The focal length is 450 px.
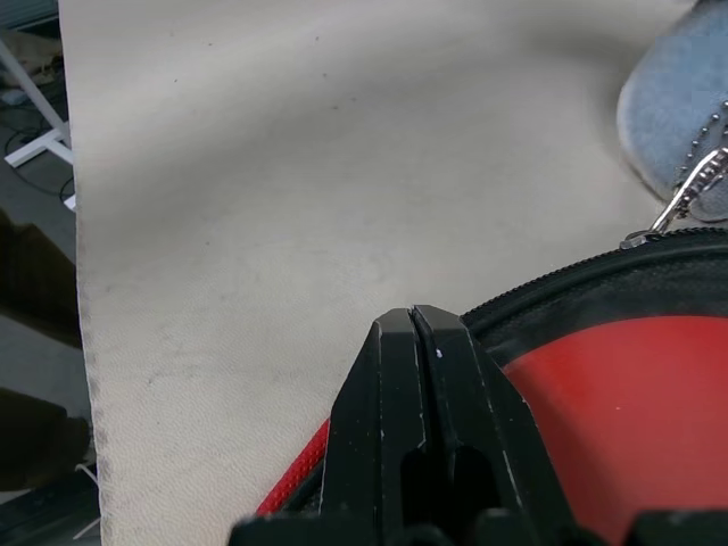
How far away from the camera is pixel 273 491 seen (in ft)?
0.296

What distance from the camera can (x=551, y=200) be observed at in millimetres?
143

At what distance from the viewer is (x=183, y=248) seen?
0.482 ft

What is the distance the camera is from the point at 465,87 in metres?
0.179

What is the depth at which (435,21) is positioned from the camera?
0.688 feet

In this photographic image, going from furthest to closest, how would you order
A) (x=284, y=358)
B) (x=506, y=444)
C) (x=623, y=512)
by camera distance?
(x=284, y=358)
(x=623, y=512)
(x=506, y=444)

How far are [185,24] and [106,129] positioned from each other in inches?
3.30

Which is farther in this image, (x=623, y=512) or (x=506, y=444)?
(x=623, y=512)

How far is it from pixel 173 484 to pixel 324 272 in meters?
0.067

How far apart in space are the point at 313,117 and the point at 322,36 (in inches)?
2.40

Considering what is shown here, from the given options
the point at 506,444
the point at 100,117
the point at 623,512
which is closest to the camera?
the point at 506,444

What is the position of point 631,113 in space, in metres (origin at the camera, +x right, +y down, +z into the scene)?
(0.088, -0.051, 0.142)

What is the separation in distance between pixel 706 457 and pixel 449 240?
0.263ft

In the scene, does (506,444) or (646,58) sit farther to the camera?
(646,58)

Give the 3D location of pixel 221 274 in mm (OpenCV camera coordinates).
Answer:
(-43, 1, 139)

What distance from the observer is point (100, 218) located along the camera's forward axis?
0.523 ft

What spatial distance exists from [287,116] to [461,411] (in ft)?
0.489

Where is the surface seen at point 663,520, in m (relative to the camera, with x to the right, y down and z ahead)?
(0.032, 0.026, 0.046)

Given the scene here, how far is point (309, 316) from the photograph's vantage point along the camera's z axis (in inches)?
4.99

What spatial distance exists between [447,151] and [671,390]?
101 mm

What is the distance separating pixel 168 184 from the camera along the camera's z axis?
16.5 centimetres

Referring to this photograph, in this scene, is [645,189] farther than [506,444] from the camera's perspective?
Yes

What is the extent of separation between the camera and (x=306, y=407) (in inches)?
4.39
